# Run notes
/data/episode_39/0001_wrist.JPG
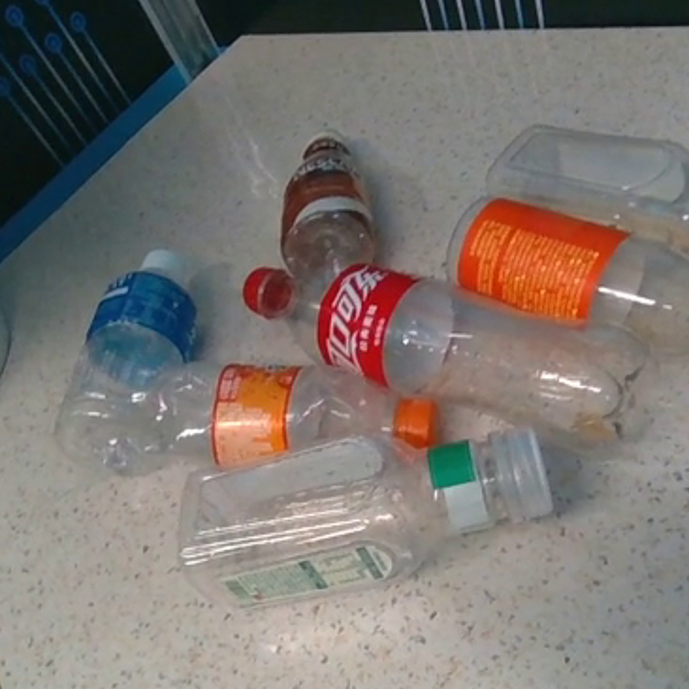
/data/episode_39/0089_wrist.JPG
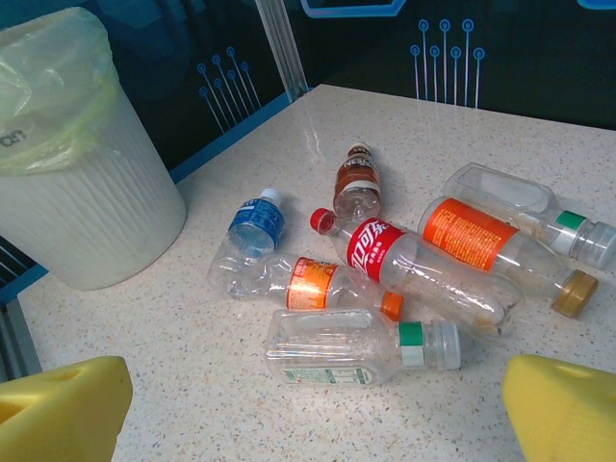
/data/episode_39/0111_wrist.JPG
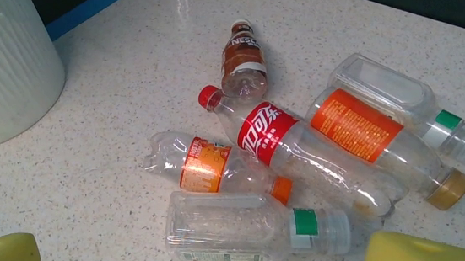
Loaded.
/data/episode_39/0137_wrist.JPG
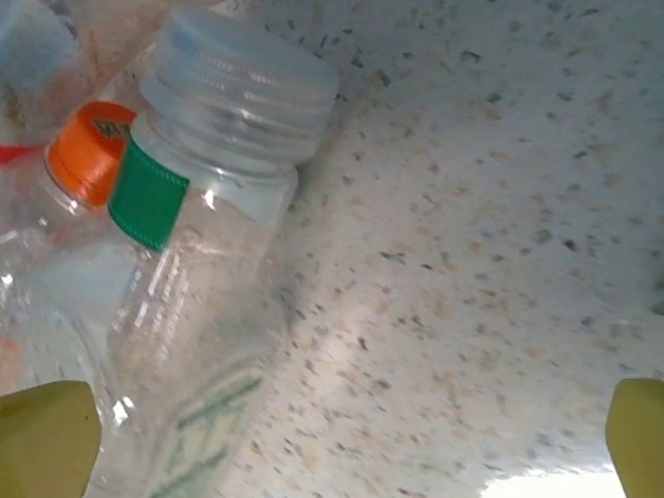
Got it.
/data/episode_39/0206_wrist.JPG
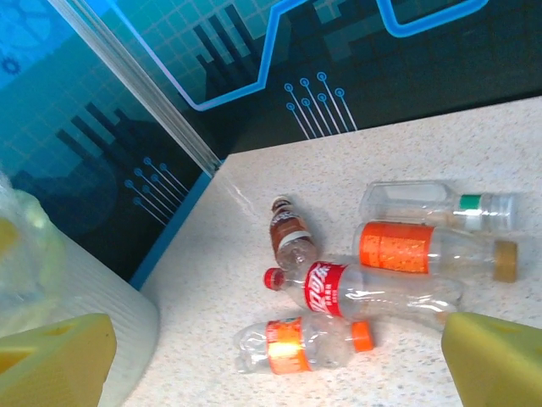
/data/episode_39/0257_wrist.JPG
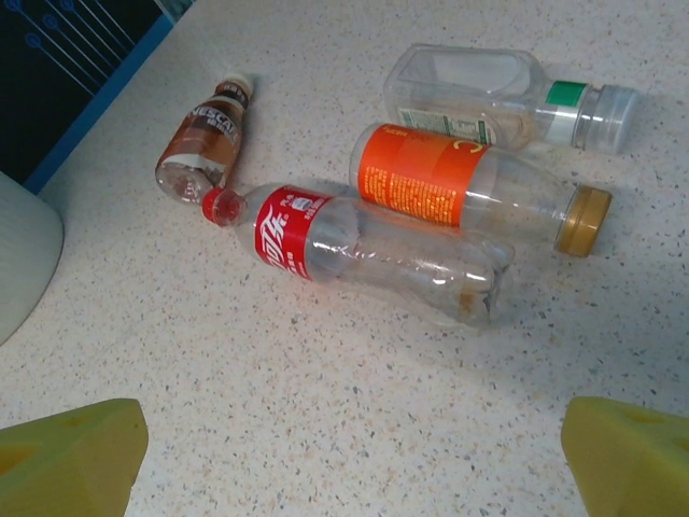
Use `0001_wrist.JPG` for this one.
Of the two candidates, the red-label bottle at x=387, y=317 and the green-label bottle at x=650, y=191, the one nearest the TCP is the red-label bottle.
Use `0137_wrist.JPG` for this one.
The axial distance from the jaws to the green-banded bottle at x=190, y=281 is 3.5 centimetres.
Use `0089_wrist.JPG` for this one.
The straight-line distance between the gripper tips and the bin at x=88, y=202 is 44.9 centimetres.
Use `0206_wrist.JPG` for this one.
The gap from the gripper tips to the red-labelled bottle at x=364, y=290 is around 28.1 centimetres.
